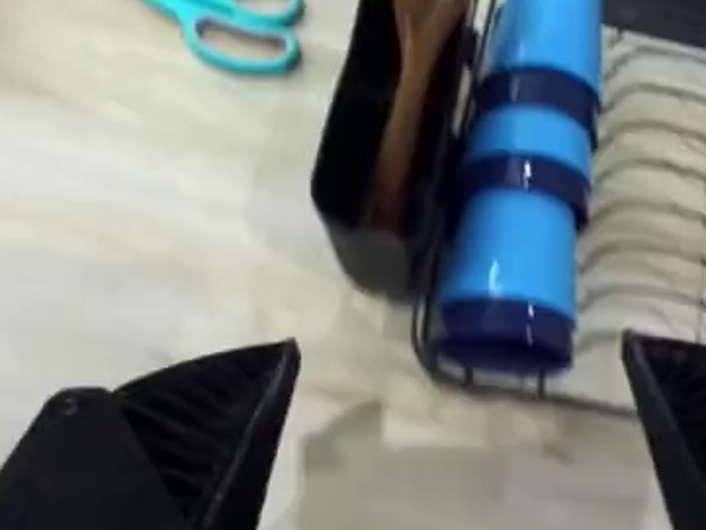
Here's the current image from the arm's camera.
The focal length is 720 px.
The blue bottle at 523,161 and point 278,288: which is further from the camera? Point 278,288.
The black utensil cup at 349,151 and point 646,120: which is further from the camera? Point 646,120.
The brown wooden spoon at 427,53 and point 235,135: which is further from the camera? Point 235,135.
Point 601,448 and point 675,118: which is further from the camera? Point 675,118.
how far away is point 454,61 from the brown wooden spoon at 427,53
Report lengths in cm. ~3.6 centimeters.
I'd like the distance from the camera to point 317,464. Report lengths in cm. ~40.5 centimeters.
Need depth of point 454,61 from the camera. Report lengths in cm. ~35.6 centimeters.
